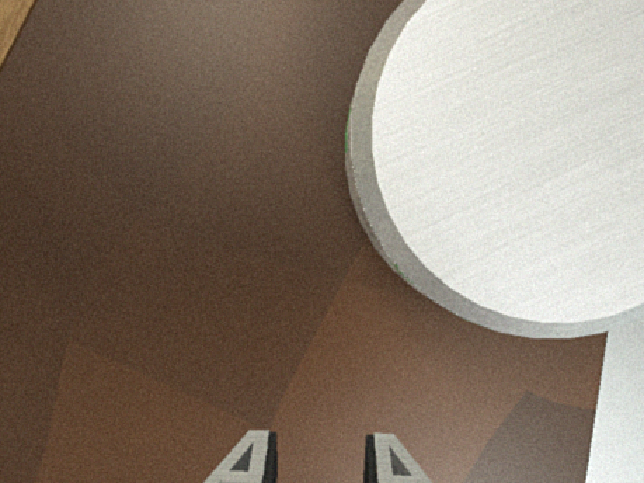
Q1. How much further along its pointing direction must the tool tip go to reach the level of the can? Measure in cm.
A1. Close to 3cm.

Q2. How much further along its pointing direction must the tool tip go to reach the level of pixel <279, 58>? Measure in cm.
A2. Close to 7cm.

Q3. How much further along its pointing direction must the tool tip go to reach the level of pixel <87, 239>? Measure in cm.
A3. Close to 5cm.

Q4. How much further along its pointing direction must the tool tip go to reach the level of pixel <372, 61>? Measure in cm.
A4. Close to 4cm.

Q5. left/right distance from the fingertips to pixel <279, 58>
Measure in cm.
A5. Roughly 1cm left.

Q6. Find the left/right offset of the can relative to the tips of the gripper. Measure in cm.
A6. 5cm right to line up with the can.

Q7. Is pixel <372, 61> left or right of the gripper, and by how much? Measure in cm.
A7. Maybe 1cm right.

